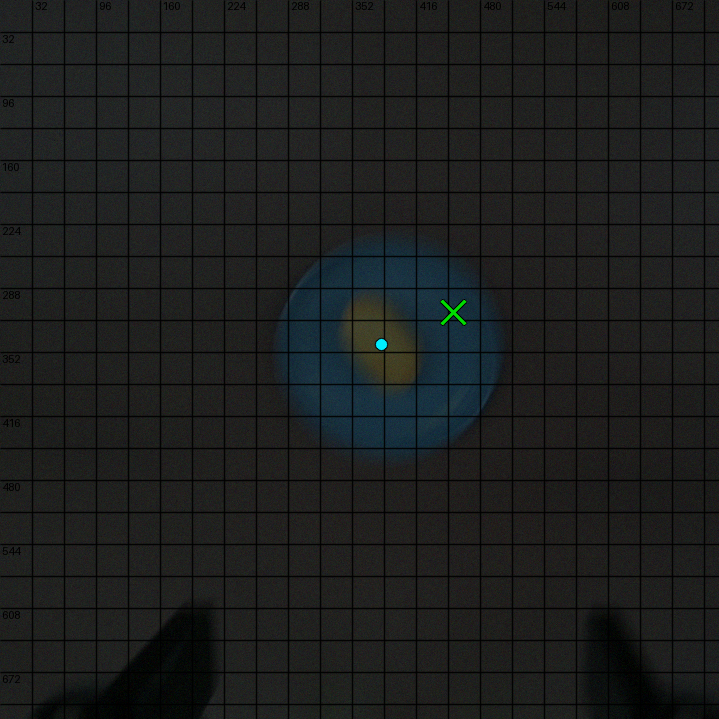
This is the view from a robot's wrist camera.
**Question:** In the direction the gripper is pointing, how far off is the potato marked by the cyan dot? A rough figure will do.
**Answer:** 0.37 meters

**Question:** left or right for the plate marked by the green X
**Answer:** right

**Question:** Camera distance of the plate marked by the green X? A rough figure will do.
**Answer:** 0.57 meters

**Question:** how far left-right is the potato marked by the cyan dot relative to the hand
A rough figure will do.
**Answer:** left 0.04 meters

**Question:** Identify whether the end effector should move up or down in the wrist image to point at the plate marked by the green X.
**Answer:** up

